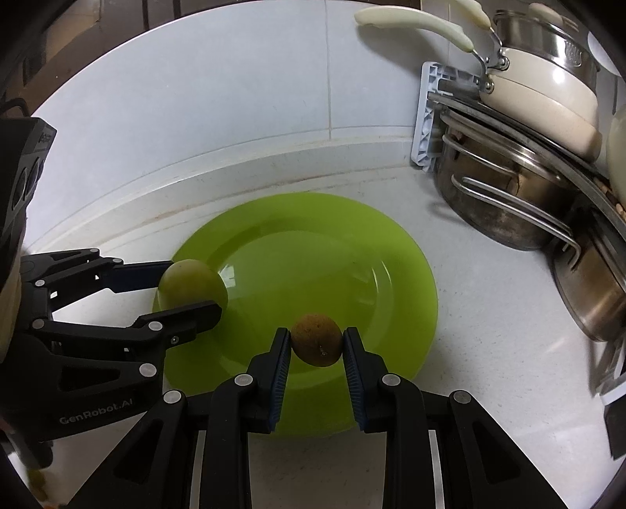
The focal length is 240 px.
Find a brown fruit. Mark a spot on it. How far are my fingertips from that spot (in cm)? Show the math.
Where the fingertips would meet: at (318, 336), depth ≈ 12.9 cm
Brown fruit: at (316, 336), depth ≈ 11.0 cm
Ahead = object depth - fingertip depth = 11.0 - 12.9 = -1.9 cm
Right of the fingertips ≈ -0.1 cm
Down from the fingertips ≈ -0.5 cm
Total distance = √(ahead² + right² + down²) = √((-1.9)² + (-0.1)² + (-0.5)²) = 2.0 cm
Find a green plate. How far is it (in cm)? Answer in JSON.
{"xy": [294, 255], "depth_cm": 21.0}
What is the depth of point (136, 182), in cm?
23.7
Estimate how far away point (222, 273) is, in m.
0.20
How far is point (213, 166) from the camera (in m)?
0.26
